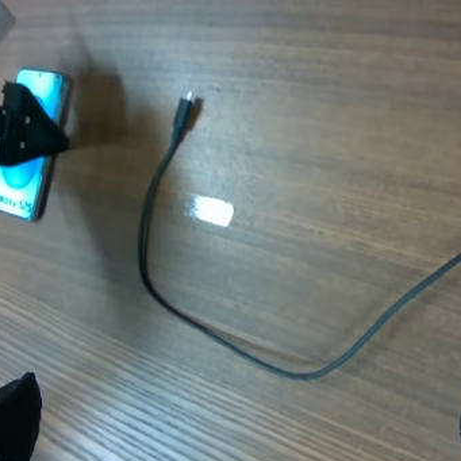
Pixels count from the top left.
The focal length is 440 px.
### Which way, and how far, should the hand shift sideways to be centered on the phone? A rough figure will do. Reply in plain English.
Maybe 0.23 m left.

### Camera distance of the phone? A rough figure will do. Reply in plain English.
Roughly 0.43 m from the viewpoint.

